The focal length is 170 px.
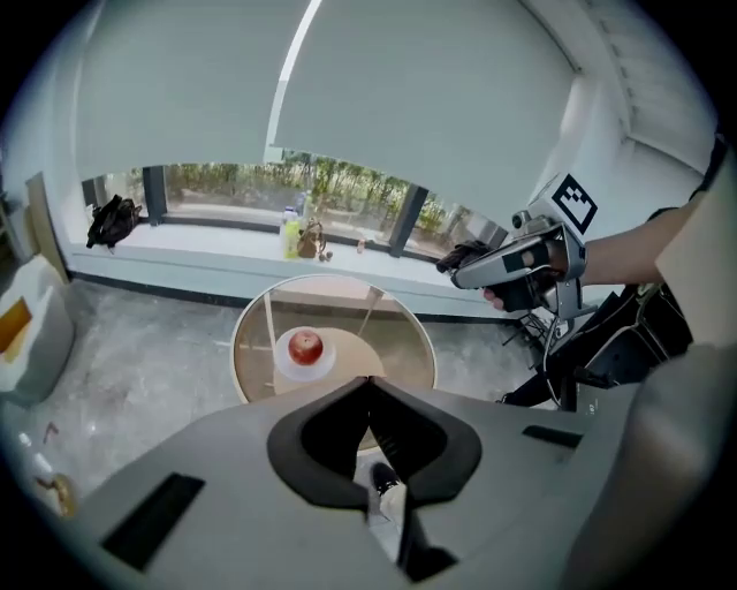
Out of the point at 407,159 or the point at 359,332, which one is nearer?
the point at 359,332

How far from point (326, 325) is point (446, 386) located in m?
0.988

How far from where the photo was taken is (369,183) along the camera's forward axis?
103.0 cm

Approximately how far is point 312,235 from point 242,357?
2.128 ft

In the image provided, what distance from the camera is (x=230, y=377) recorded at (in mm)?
696

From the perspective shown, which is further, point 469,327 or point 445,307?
point 469,327

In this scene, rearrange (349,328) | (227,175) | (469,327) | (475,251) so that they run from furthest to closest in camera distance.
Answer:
(469,327) > (475,251) > (227,175) > (349,328)

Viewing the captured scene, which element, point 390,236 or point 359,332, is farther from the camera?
point 390,236

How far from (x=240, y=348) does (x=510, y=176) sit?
180.9cm

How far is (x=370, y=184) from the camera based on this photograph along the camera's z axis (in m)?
1.036

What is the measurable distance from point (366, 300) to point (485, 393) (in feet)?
4.010

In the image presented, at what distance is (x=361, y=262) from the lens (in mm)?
1078

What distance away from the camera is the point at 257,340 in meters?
0.426

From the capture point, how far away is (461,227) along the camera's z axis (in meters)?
1.362

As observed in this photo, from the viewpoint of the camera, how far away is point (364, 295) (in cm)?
72.8

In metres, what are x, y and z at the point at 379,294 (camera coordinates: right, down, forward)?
(0.043, 0.001, 0.756)

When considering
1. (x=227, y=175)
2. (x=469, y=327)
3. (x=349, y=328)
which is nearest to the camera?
(x=349, y=328)

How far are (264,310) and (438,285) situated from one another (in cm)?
108.9

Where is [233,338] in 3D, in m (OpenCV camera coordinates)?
(-0.372, 0.120, 0.396)

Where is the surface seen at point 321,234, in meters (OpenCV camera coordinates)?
(-0.269, -0.337, 0.933)

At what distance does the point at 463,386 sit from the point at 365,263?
112.0cm

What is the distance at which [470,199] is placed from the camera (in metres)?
1.025

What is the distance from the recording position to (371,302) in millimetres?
709
